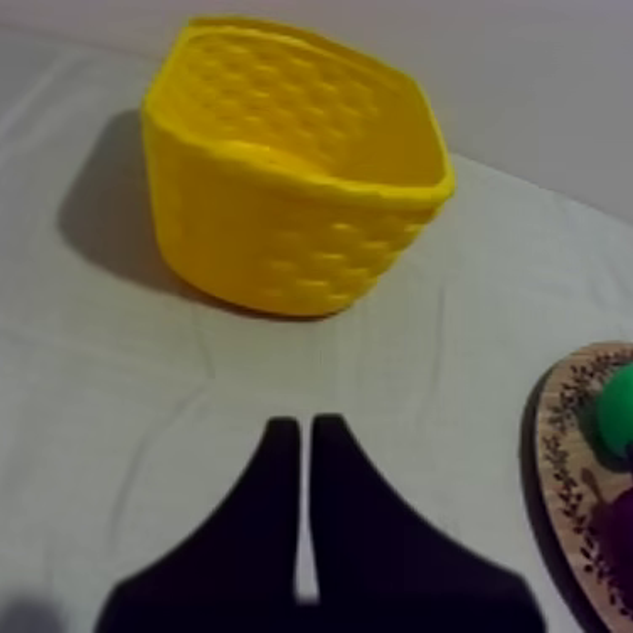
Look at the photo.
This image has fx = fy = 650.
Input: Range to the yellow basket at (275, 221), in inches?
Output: It's about 13.8in away.
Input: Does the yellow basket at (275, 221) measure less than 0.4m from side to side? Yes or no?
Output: yes
